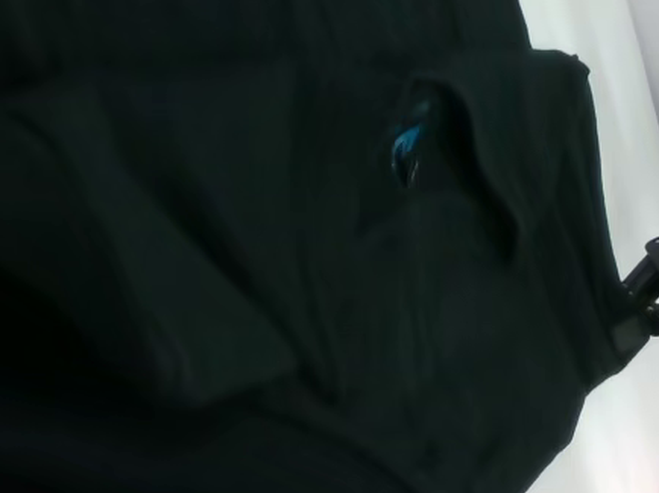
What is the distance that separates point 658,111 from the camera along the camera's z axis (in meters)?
0.903

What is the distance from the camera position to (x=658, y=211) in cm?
80.2

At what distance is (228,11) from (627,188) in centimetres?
49.4

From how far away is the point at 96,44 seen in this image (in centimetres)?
24.8

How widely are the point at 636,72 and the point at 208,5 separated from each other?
661 mm

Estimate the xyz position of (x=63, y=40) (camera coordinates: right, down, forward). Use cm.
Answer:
(-6.8, -5.3, 23.7)

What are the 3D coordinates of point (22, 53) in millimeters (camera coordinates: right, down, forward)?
(-74, -47, 226)

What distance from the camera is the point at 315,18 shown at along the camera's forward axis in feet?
1.135

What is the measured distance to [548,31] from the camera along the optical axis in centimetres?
62.4

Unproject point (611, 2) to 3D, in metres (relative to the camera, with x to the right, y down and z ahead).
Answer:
(0.253, -0.220, 0.833)

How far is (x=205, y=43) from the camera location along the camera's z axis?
0.288 metres

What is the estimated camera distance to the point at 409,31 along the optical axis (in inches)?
16.50

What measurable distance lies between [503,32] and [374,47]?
178mm

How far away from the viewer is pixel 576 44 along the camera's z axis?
2.230 ft

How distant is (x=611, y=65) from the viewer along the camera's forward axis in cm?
77.2
